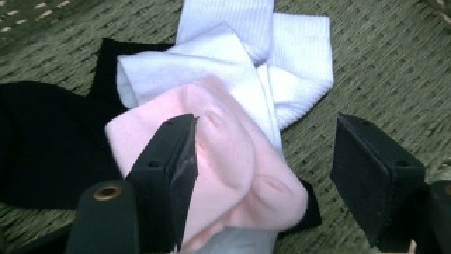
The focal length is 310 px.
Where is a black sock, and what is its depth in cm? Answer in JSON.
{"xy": [37, 139], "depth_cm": 19.5}
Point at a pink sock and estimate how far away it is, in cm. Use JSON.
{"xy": [233, 166], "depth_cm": 14.8}
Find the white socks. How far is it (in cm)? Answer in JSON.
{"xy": [269, 39], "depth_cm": 22.6}
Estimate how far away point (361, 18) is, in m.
0.263
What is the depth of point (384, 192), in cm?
7.3
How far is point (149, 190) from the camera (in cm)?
7.3
